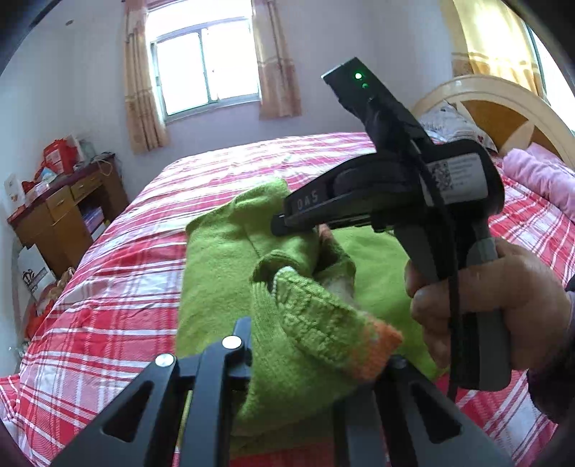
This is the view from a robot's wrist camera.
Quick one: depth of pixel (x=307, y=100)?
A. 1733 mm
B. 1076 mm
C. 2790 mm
A
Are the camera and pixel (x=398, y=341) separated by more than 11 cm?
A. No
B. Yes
A
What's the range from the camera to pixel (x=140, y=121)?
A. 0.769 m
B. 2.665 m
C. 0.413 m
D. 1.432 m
D
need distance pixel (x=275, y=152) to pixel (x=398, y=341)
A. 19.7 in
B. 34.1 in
B
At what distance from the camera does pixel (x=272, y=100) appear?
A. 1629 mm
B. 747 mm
A
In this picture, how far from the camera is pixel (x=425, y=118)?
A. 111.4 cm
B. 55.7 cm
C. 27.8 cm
A
